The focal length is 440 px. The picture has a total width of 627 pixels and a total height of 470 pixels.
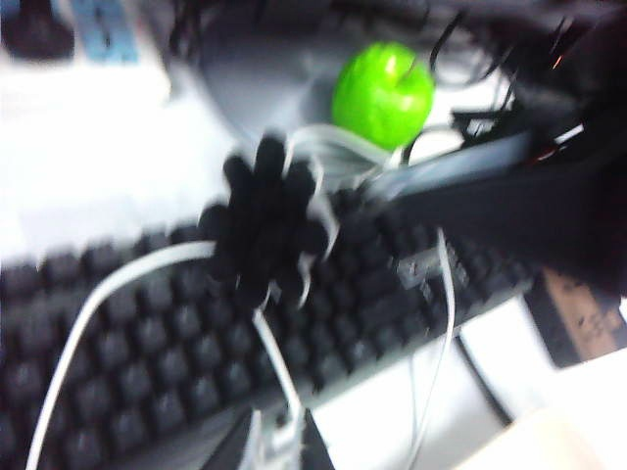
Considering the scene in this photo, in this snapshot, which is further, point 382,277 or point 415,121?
point 415,121

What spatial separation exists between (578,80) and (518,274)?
14.27 inches

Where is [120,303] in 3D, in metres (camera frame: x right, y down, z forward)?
(-0.103, 0.034, 0.229)

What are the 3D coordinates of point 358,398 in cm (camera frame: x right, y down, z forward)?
(2.4, 10.9, 30.1)

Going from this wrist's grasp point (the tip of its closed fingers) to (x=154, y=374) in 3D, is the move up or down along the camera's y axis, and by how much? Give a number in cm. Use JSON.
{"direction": "down", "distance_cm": 3.2}

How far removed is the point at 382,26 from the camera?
0.510 m

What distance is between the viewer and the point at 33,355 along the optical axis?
0.206m

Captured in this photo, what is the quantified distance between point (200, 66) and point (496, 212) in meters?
0.285

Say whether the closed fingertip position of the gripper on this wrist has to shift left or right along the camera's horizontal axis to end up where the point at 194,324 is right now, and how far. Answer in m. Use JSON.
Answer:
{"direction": "left", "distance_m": 0.060}

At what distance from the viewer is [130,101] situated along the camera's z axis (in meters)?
0.316

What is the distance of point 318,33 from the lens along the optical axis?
0.439 metres

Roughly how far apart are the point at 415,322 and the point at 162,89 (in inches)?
9.64

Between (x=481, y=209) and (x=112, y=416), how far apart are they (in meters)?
0.189

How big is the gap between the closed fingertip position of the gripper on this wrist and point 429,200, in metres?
0.102

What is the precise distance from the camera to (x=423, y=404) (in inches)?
12.59

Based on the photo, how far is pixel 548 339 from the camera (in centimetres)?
39.4

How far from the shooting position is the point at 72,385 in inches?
8.21

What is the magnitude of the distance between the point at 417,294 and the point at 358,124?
140 millimetres

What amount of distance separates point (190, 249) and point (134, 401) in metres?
0.084

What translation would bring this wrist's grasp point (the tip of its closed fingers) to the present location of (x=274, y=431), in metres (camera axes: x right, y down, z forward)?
(-0.016, 0.069, 0.150)

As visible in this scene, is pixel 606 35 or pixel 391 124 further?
pixel 606 35

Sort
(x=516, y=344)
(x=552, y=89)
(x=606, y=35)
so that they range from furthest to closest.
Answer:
1. (x=552, y=89)
2. (x=606, y=35)
3. (x=516, y=344)

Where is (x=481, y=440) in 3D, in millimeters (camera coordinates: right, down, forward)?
(117, 150, 328)

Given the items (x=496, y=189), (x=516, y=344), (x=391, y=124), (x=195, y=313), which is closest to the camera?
(x=496, y=189)

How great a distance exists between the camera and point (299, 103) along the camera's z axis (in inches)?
15.21

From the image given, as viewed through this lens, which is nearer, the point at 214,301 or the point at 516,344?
the point at 214,301

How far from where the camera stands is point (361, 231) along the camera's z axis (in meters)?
0.318
